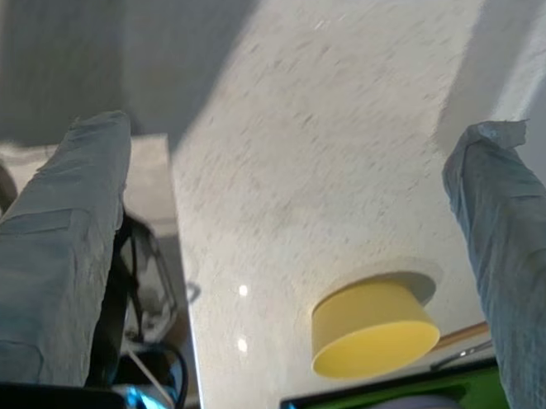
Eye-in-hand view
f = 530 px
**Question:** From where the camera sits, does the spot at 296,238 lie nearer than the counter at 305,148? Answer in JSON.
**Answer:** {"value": false}

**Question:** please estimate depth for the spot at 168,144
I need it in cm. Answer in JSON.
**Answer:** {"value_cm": 30.1}

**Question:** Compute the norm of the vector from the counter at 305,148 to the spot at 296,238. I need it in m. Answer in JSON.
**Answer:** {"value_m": 0.095}

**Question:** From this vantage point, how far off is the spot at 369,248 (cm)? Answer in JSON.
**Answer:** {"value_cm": 43.7}

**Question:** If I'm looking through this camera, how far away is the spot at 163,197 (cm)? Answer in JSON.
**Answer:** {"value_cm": 33.9}

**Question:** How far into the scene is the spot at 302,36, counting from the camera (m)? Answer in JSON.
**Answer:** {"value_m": 0.265}

